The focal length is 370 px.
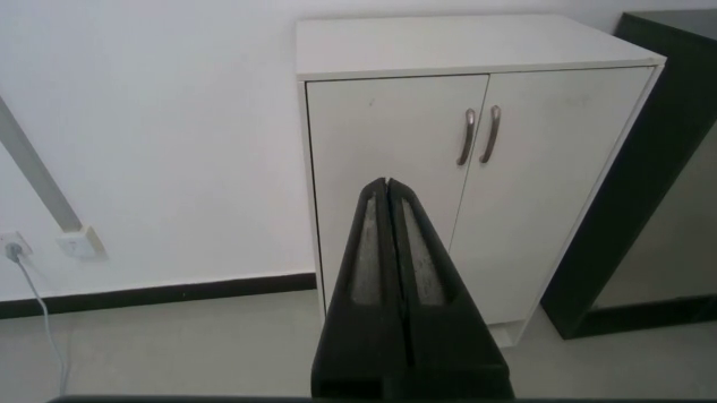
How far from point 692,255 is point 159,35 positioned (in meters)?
1.10

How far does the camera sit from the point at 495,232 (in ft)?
2.04

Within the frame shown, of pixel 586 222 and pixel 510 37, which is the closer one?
pixel 510 37

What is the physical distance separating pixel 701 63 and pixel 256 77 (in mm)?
690

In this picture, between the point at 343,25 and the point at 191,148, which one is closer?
the point at 343,25

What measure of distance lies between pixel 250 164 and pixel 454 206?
1.380 ft

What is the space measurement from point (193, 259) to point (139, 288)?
0.573 feet

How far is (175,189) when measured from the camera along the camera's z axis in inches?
30.23

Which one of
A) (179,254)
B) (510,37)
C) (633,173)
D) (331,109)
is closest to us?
(331,109)

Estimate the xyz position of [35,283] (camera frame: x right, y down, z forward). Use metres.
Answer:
(-0.778, 0.198, 0.879)

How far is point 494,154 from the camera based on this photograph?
20.29 inches

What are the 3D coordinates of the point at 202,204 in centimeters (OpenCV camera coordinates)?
(-33.8, 0.6, 80.1)

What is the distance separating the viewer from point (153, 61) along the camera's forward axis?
0.61 metres

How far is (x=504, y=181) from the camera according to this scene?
551mm

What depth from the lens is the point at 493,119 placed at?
47.4 cm

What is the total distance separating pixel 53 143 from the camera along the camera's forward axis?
0.67 m

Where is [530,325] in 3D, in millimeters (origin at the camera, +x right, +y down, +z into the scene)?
(444, 319, 945)

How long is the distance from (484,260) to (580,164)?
0.22 m

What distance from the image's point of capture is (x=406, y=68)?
16.22 inches

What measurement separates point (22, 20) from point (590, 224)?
1063 mm

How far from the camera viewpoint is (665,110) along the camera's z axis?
0.60 m

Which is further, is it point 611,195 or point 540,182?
point 611,195

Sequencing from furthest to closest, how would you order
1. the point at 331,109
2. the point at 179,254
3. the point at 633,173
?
the point at 179,254 → the point at 633,173 → the point at 331,109
